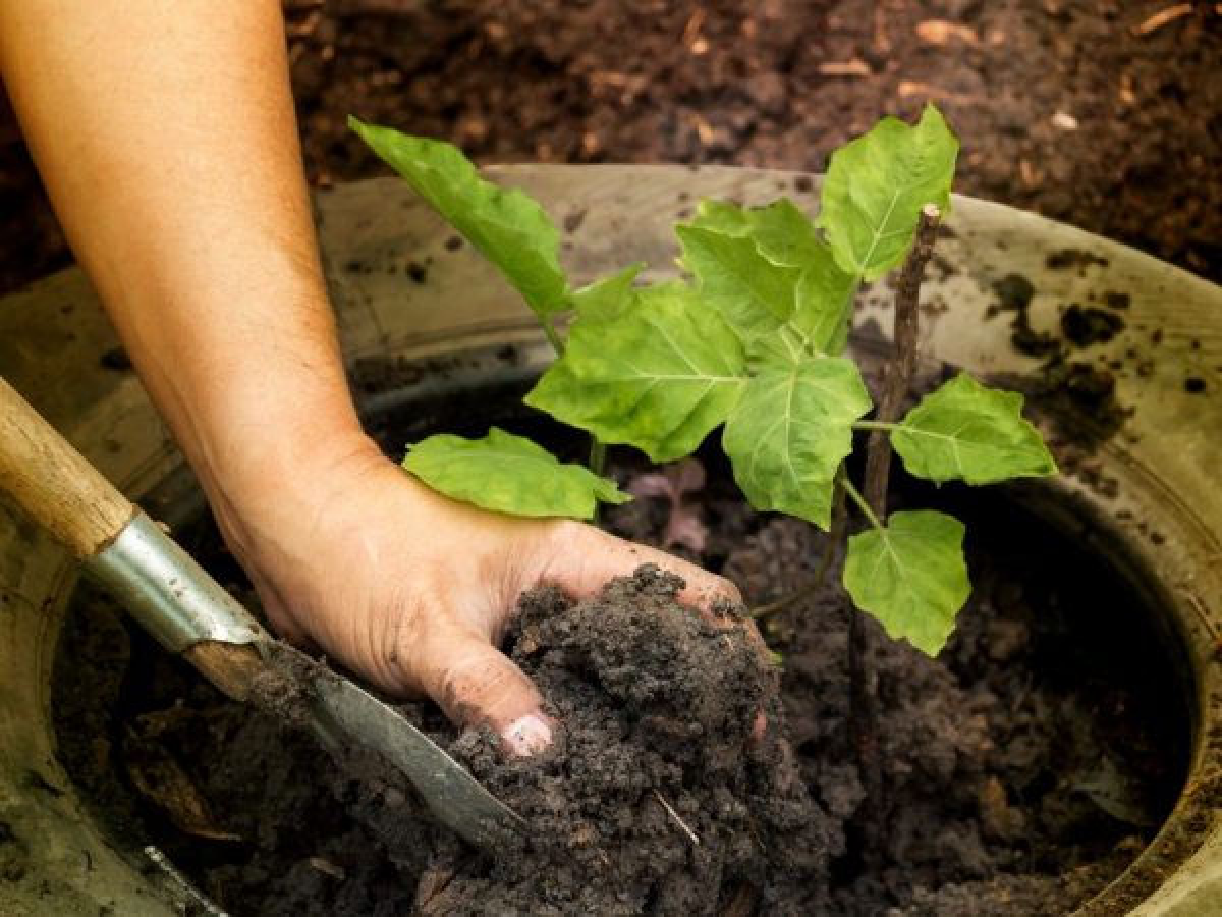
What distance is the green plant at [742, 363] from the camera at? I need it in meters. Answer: About 0.576 m
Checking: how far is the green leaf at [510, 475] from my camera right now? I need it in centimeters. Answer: About 57.4 cm
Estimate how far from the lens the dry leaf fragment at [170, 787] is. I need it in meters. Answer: About 0.638 m
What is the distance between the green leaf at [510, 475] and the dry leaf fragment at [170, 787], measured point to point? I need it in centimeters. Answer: About 15.7 cm
